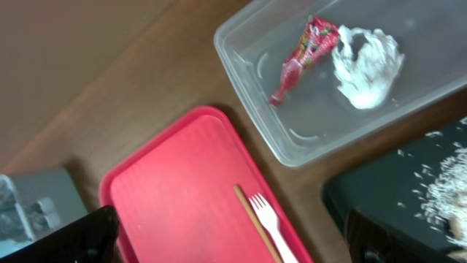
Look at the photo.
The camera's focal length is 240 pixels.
**Under 20 cm from my fingertips to the red tray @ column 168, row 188? (yes/no)**
No

**Under 19 cm from my fingertips to the red wrapper? (yes/no)**
No

